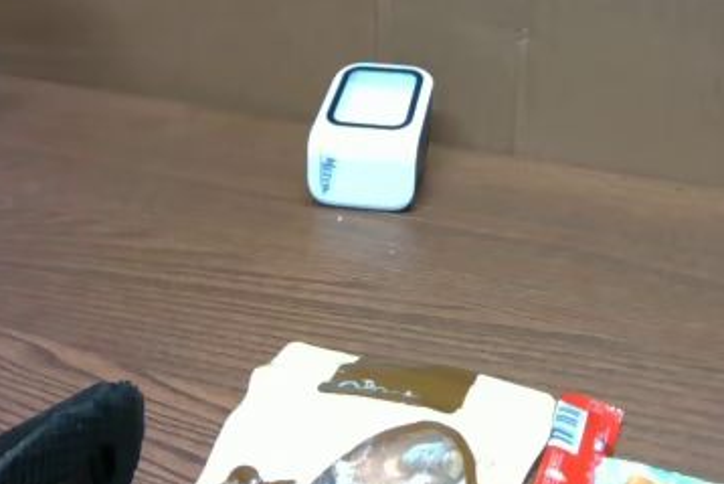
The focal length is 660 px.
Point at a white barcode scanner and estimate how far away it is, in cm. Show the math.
Location: (371, 138)
Edges: (311, 128), (425, 142)
Size in pixels = sqrt((425 - 311)^2 + (142 - 128)^2) = 115 px
Actual size: about 9.3 cm
Depth = focal length * actual size / size in pixels = 660 * 9.3 / 115 = 53.4 cm
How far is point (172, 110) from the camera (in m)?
0.735
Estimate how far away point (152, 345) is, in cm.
37.8
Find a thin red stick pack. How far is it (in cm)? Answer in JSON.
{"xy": [561, 466], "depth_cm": 29.9}
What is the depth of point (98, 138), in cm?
65.5
